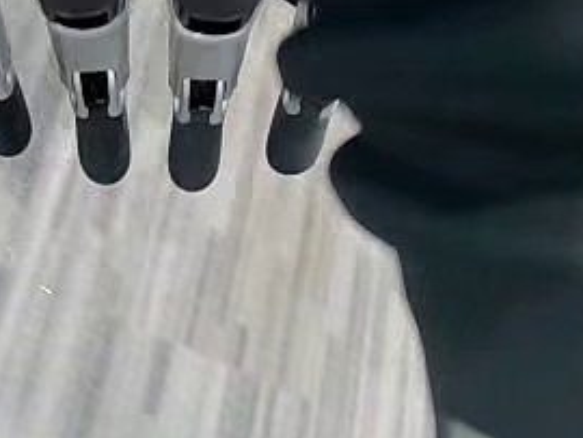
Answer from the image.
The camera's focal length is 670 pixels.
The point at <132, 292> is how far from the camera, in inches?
27.6 inches
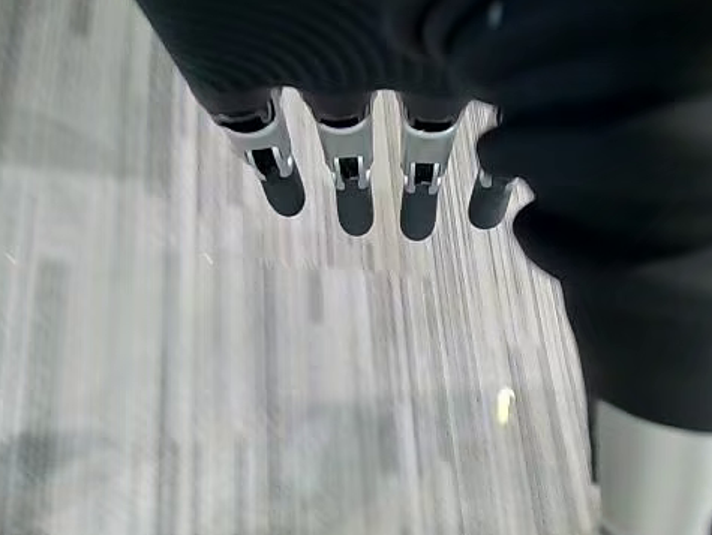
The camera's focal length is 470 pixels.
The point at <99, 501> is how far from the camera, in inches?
20.2 inches
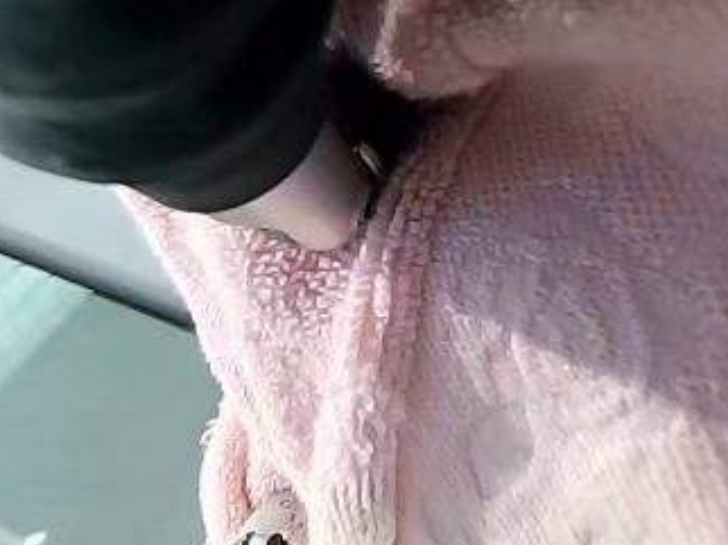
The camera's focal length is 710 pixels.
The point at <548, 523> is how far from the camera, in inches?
4.6 inches
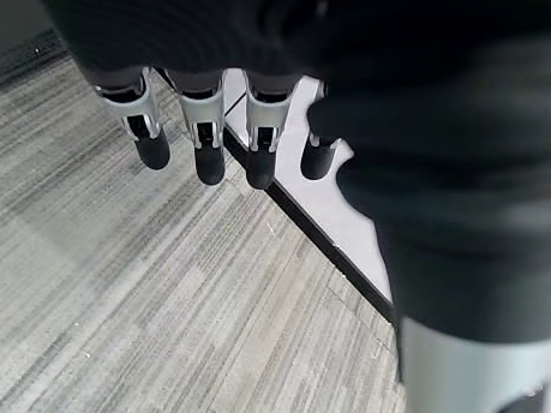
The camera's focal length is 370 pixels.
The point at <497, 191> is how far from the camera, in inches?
2.1 inches
